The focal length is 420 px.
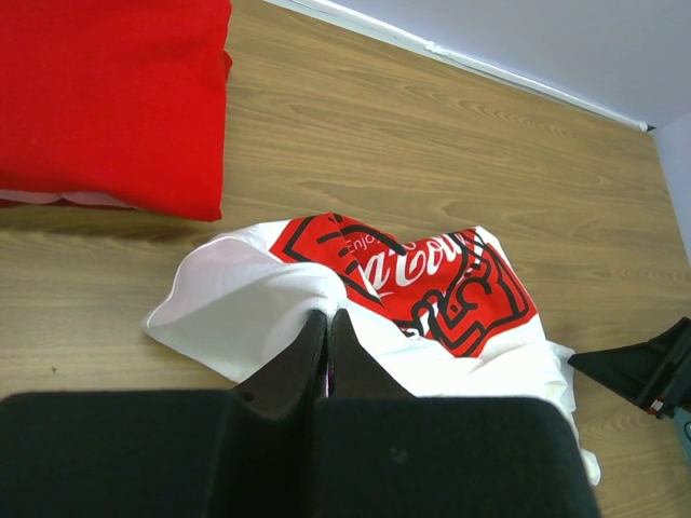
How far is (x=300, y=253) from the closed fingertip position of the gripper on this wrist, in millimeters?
251

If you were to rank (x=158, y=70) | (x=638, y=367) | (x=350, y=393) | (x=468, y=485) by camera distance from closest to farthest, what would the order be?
(x=468, y=485)
(x=350, y=393)
(x=158, y=70)
(x=638, y=367)

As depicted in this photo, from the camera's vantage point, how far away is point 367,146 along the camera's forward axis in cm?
50.1

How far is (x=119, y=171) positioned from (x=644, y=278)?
0.751 meters

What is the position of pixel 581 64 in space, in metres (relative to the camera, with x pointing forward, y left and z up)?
(0.670, -0.374, 0.321)

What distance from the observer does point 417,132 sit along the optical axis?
543 millimetres

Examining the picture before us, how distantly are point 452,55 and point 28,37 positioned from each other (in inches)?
20.82

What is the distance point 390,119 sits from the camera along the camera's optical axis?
1.736 ft

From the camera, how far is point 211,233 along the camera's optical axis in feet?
1.289

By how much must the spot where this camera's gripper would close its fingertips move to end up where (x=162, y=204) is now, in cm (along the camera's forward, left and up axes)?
(15.8, 12.9, 6.2)

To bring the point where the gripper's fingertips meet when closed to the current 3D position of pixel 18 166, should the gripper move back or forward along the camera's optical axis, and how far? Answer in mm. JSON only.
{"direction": "forward", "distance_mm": 109}

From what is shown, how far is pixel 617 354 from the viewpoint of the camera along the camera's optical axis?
1.471 ft

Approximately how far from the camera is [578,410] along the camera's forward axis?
1.755ft

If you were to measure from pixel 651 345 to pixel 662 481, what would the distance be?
279mm

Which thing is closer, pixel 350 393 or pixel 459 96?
pixel 350 393

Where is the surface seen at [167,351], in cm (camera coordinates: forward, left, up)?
(35.1, 15.0, -7.3)

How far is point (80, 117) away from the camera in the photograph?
27.7 centimetres

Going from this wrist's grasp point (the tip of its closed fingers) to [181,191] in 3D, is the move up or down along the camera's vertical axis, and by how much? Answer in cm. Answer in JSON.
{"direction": "up", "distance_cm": 7.3}

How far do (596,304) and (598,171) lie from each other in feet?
0.806

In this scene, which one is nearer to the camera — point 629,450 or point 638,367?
point 638,367

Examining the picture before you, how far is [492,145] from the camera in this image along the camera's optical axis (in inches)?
23.73

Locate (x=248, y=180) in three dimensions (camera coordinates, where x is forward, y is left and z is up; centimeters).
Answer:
(42.3, 9.9, 8.4)

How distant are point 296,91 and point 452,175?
22.3 centimetres

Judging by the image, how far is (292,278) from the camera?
170 mm

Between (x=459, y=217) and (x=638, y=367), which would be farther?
(x=459, y=217)

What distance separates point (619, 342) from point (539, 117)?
1.203 ft

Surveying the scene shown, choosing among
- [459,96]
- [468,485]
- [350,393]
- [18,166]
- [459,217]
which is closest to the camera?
[468,485]
